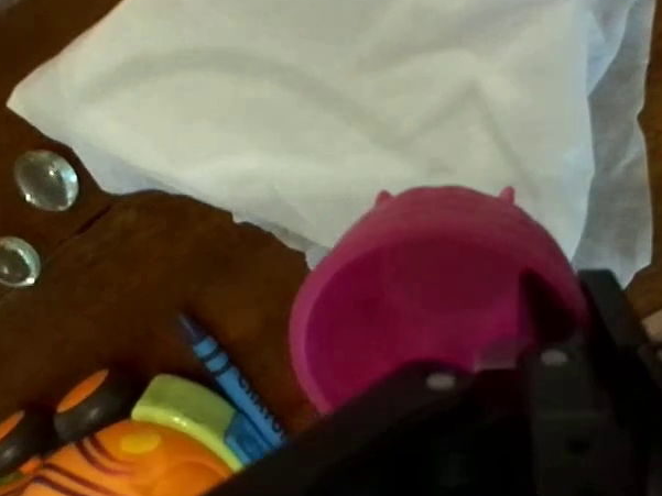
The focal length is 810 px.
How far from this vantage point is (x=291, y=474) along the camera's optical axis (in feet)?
0.335

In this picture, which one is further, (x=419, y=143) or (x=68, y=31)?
(x=68, y=31)

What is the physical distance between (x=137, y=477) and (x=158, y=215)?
84mm

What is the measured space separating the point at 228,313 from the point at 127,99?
0.086m

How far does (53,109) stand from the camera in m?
0.243

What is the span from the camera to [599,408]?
10.5 cm

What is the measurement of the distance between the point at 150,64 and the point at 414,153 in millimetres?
78

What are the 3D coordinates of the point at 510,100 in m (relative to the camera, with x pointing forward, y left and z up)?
(0.208, -0.047, 0.039)

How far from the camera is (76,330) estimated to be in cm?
30.4

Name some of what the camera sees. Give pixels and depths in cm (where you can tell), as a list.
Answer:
- small round purple bowl (410, 300)
- white sheet (379, 58): 21.9 cm

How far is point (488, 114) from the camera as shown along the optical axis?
21.3 cm

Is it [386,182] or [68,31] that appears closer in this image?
[386,182]

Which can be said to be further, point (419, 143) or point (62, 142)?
point (62, 142)

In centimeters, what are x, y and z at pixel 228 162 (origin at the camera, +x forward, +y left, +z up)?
(22.4, 2.7, 2.4)

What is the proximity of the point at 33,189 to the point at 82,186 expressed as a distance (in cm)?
1.7

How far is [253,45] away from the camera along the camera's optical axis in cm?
22.5

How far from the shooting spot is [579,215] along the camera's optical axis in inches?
8.31

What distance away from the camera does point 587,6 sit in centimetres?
19.5
